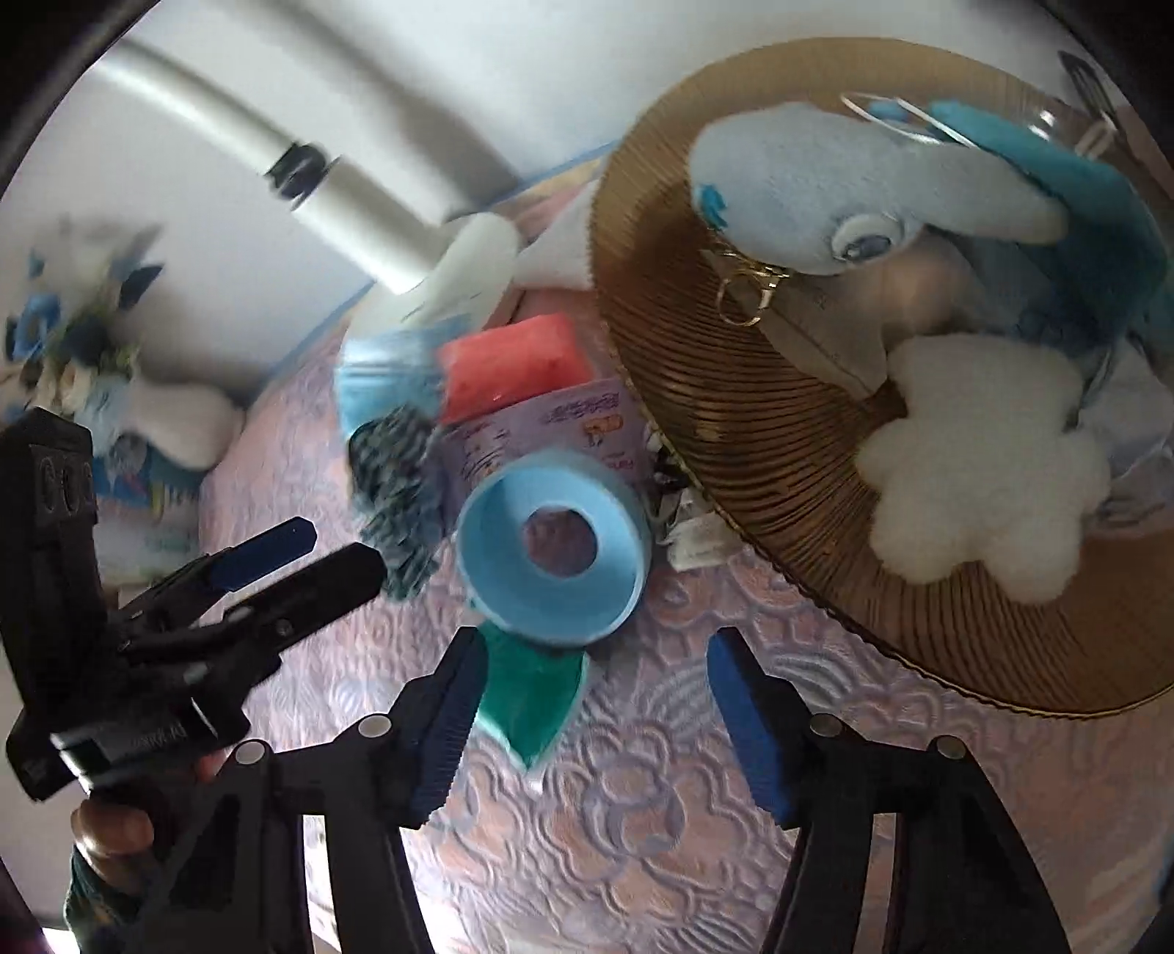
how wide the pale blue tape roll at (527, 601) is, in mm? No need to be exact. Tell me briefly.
roughly 68 mm
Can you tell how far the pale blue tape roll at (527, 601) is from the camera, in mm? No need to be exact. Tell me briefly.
Its depth is about 165 mm.
